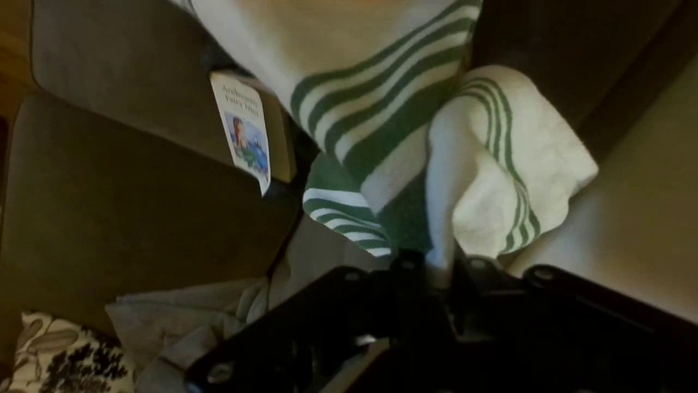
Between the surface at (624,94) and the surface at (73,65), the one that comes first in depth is the surface at (624,94).
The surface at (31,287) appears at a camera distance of 93 centimeters.
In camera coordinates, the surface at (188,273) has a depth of 91 centimeters.
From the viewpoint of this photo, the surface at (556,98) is 48 centimeters away.
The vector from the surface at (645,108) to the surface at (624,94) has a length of 5 centimeters.
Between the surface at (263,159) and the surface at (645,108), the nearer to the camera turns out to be the surface at (645,108).
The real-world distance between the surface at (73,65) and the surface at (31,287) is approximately 56 centimeters.
